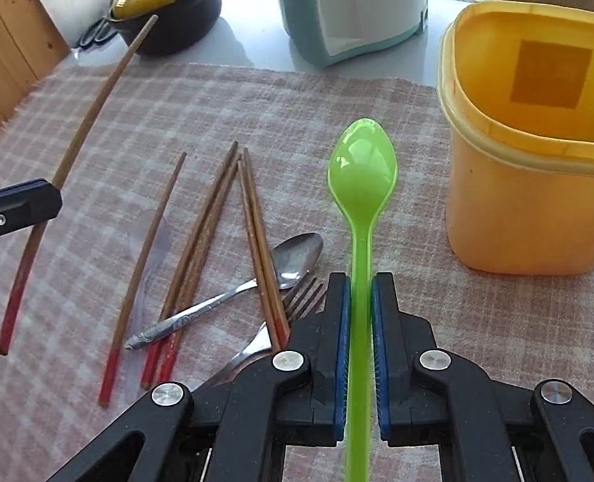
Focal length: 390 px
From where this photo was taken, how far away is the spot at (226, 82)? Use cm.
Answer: 39.4
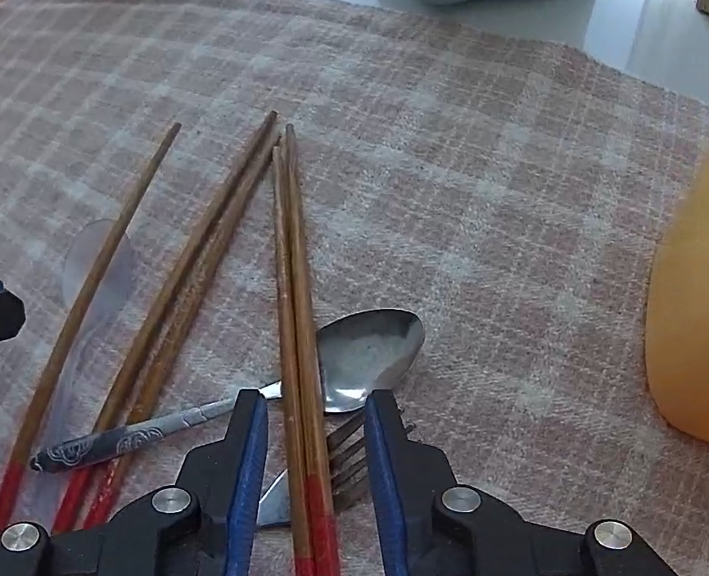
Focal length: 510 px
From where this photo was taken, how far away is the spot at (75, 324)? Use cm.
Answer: 19.8
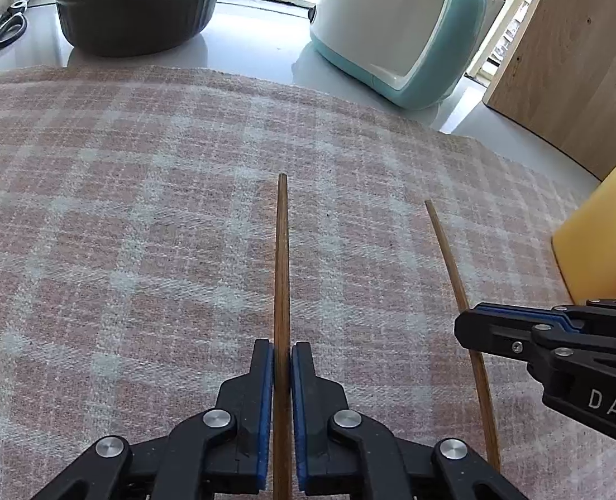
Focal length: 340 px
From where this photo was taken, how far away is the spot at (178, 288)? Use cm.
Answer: 14.4
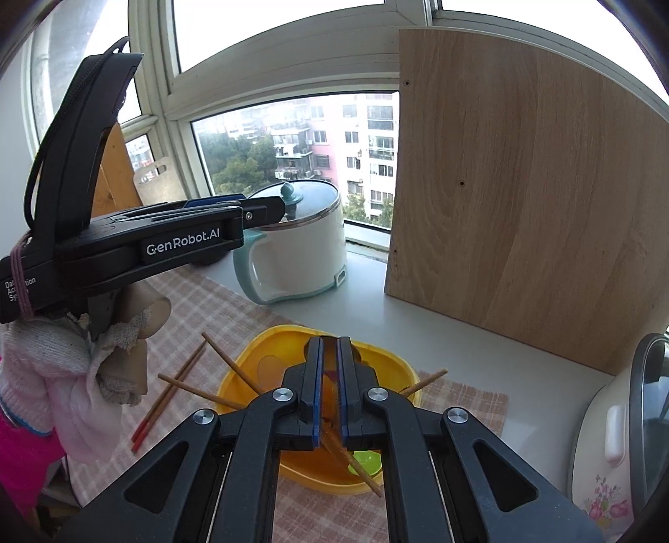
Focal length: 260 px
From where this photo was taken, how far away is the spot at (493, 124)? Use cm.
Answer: 21.1
